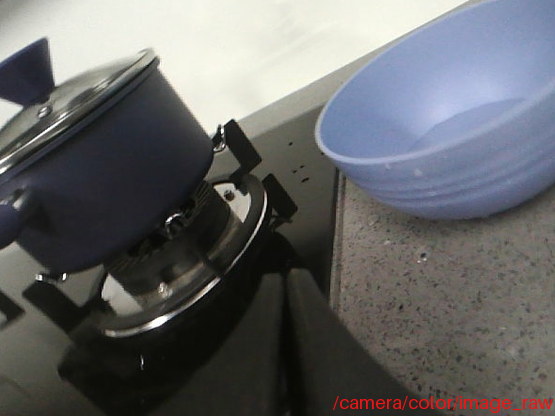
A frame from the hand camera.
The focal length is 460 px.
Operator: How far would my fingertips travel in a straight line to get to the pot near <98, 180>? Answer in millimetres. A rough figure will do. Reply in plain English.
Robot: The pot near <98, 180> lies roughly 208 millimeters from the fingertips.
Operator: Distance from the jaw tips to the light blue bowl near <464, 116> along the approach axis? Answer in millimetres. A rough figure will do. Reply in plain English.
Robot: The gripper's remaining advance to be level with the light blue bowl near <464, 116> is 204 millimeters.
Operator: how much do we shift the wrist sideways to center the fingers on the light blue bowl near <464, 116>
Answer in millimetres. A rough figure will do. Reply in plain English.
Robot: The off-center distance of the light blue bowl near <464, 116> from the gripper centerline is 119 millimeters to the right.
